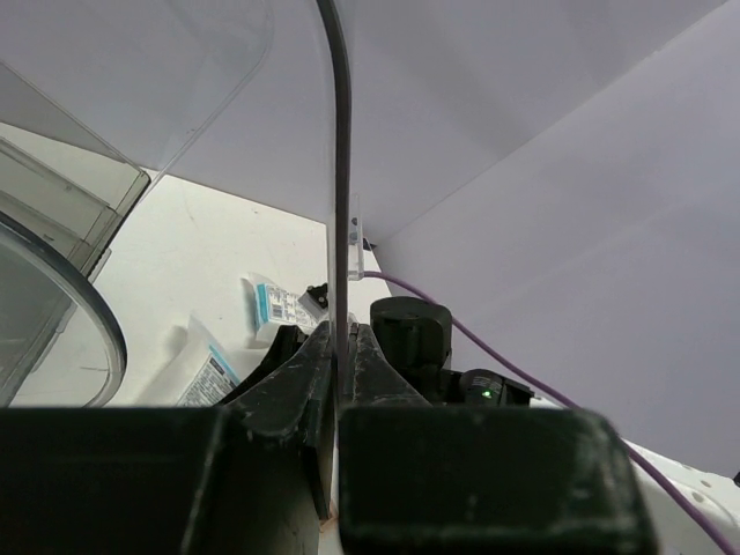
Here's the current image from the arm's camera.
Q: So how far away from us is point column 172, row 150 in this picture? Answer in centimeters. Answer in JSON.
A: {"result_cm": 57.0}
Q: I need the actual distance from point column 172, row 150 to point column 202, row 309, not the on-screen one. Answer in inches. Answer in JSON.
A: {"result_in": 8.2}
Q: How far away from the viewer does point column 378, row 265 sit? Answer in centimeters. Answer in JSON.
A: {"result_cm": 103.0}
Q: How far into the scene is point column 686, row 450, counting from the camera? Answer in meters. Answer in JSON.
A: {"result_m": 0.679}
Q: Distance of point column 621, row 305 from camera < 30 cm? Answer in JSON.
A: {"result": false}
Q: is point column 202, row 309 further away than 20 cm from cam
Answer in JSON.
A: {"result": true}
